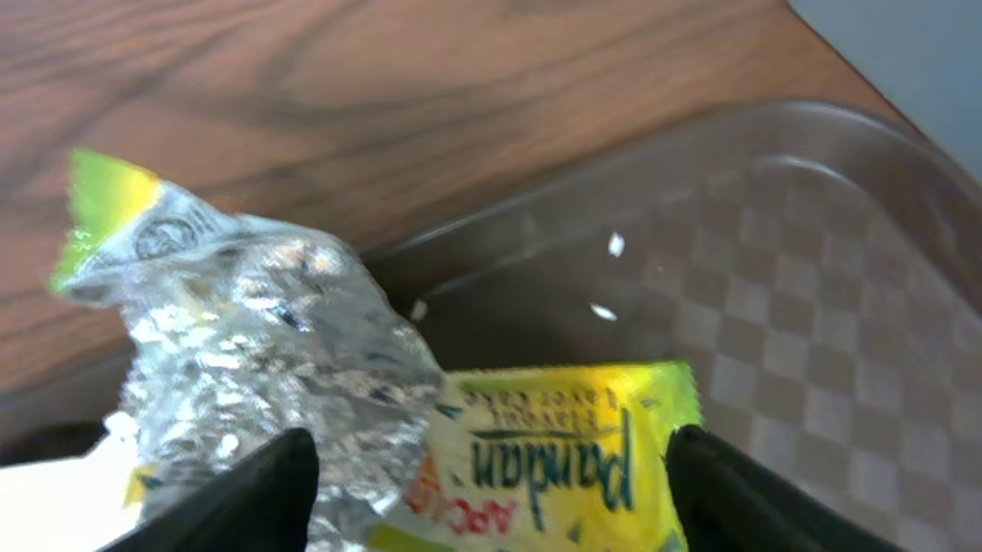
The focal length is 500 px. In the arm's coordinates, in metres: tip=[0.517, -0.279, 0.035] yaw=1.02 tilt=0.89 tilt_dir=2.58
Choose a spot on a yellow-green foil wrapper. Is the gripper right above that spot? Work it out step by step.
Yellow-green foil wrapper: at (507, 462)
Where the gripper would land: (489, 463)
Offset right in the picture ≈ 0.004 m
Offset up in the picture ≈ 0.000 m
Picture right, in the arm's axes = (cos(yaw), sin(yaw)) = (cos(1.02), sin(1.02)) = (0.523, 0.852)
Picture up, in the arm's axes = (-sin(yaw), cos(yaw)) = (-0.852, 0.523)
Move = offset right × picture right + offset up × picture up = 0.004 × (0.523, 0.852) + 0.000 × (-0.852, 0.523) = (0.002, 0.003) m
Target = tip + move = (0.517, -0.279) + (0.002, 0.003) = (0.519, -0.276) m
Length of the move = √(0.002² + 0.003²) = 0.004 m
Lined up (within 0.02 m)? 0.004 < 0.02, so yes
